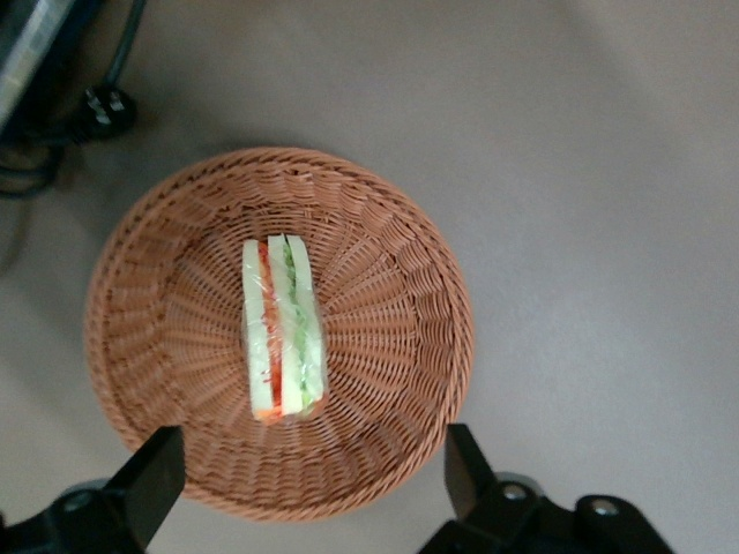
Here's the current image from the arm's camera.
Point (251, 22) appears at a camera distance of 35.2 cm.
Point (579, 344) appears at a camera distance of 38.9 cm.
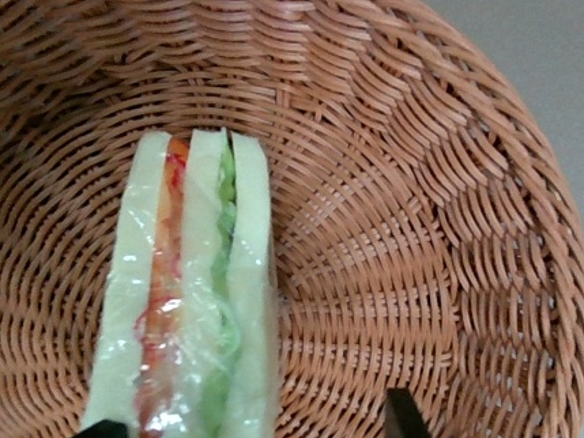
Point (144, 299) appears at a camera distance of 16.6 cm.
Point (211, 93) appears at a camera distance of 21.6 cm.
